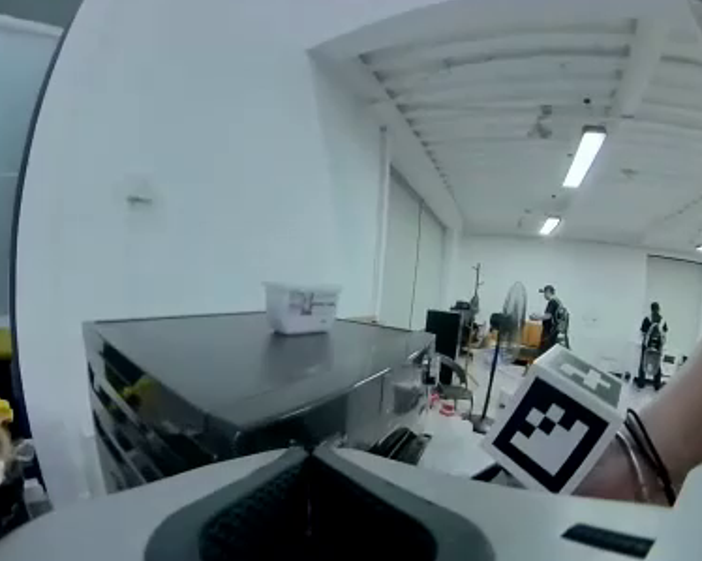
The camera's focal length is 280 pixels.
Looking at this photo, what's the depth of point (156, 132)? 80 cm
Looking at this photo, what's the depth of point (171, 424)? 19 cm
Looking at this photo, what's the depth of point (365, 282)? 231 cm
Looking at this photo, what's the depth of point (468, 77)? 194 cm
